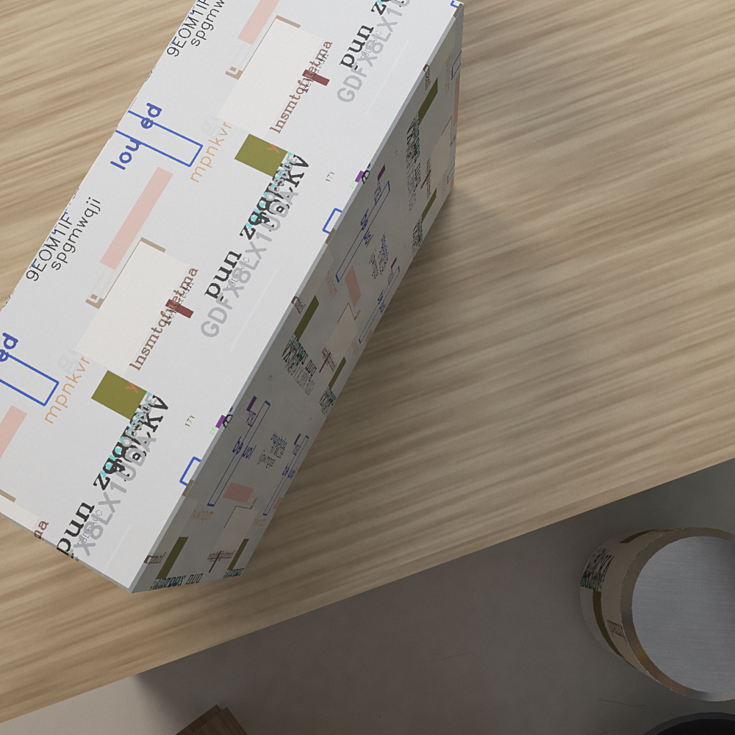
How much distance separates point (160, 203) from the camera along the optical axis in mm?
187

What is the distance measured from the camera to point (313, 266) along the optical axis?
181 millimetres

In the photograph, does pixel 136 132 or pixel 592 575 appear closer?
pixel 136 132

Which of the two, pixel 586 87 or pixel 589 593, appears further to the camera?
pixel 589 593

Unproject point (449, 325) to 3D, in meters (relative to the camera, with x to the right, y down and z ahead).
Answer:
(0.029, -0.015, 0.280)

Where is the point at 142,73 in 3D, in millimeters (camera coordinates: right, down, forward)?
(-87, -114, 311)

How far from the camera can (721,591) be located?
1.153 feet

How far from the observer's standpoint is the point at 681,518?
0.465 m

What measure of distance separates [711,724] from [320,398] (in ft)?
1.022

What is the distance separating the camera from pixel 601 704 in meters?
0.447

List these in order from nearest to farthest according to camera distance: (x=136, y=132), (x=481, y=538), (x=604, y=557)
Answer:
(x=136, y=132) → (x=481, y=538) → (x=604, y=557)

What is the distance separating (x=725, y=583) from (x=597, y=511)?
0.393 feet

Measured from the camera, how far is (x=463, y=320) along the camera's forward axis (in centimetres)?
28.0

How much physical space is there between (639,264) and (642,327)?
2.3 centimetres

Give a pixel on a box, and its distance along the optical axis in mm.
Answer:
[222,279], 182 mm

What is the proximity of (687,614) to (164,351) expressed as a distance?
277 millimetres

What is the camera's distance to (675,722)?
1.326ft

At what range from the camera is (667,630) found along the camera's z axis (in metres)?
0.350
